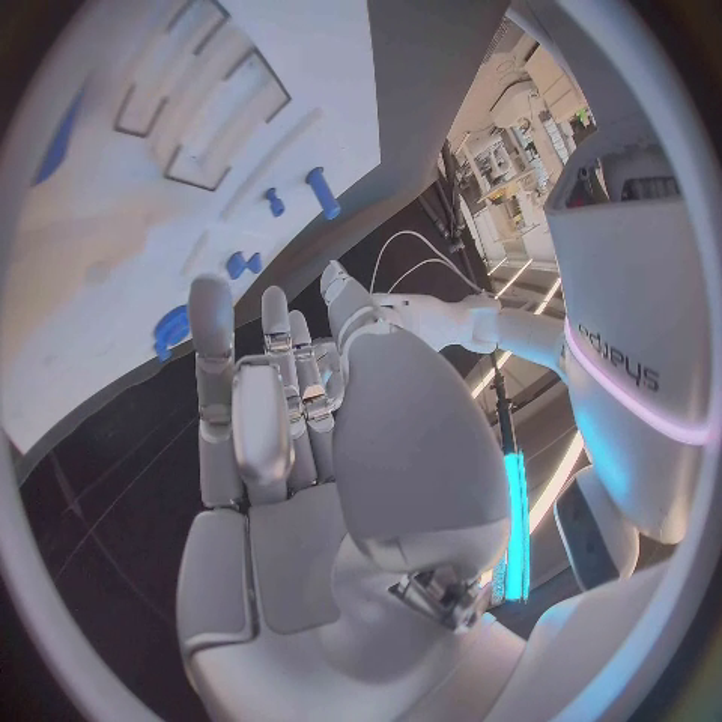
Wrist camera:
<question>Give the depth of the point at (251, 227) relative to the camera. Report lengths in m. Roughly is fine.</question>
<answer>0.19 meters</answer>
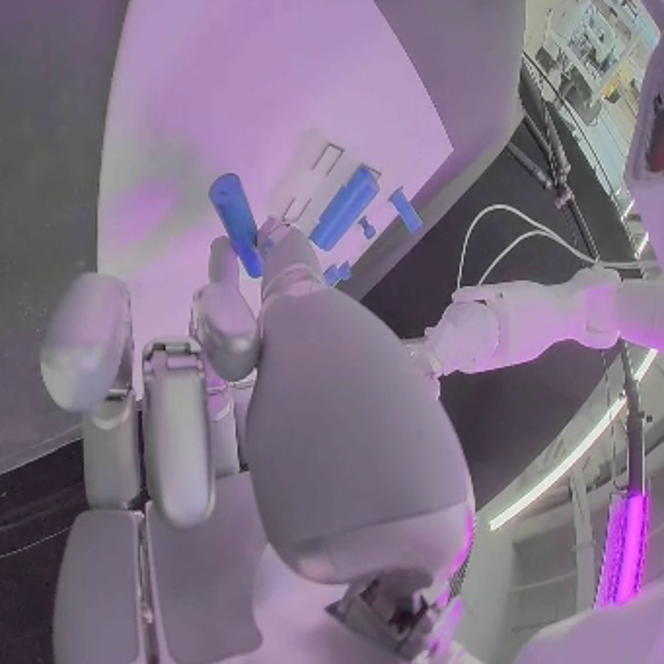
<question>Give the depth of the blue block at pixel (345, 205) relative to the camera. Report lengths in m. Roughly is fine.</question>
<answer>0.19 meters</answer>
